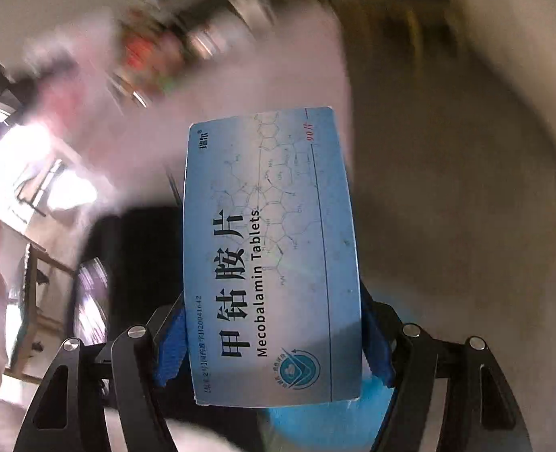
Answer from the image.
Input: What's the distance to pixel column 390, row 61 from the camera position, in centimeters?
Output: 98.0 cm
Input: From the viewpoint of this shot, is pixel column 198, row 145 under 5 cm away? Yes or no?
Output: no
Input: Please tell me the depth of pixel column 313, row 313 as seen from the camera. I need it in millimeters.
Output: 84 mm
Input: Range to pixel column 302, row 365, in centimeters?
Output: 8.1 cm
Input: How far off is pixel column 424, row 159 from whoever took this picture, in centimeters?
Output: 66.7 cm
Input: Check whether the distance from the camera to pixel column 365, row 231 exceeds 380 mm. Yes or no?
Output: yes
